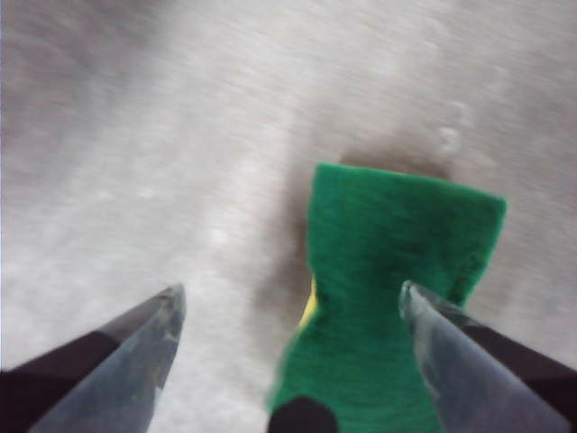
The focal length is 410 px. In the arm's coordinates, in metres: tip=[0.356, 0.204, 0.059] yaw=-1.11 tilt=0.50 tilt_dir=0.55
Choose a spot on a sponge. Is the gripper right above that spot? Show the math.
Sponge: pixel (385, 229)
Spot straight below the gripper: (299, 286)
Offset right in the picture ≈ 0.037 m
Offset up in the picture ≈ 0.024 m
Picture right, in the arm's axes = (cos(yaw), sin(yaw)) = (cos(-1.11), sin(-1.11)) = (0.445, -0.896)
Picture up, in the arm's axes = (-sin(yaw), cos(yaw)) = (0.896, 0.445)
Move = offset right × picture right + offset up × picture up = 0.037 × (0.445, -0.896) + 0.024 × (0.896, 0.445) = (0.038, -0.022) m
New position = tip + move = (0.356, 0.204) + (0.038, -0.022) = (0.394, 0.182) m
Distance to move = √(0.038² + (-0.022)²) = 0.044 m
Lined up (within 0.02 m)? 0.044 ≥ 0.02, so no
